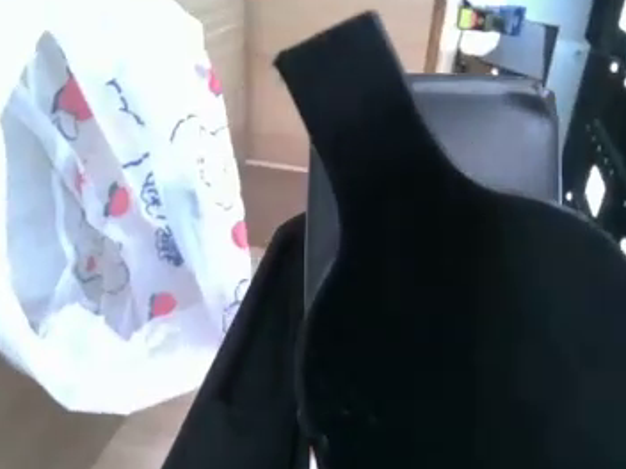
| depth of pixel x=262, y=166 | 32.7 in |
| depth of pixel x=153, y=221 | 19.8 in |
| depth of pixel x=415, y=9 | 28.9 in |
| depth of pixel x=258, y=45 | 31.1 in |
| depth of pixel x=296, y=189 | 32.9 in |
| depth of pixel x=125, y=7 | 15.8 in |
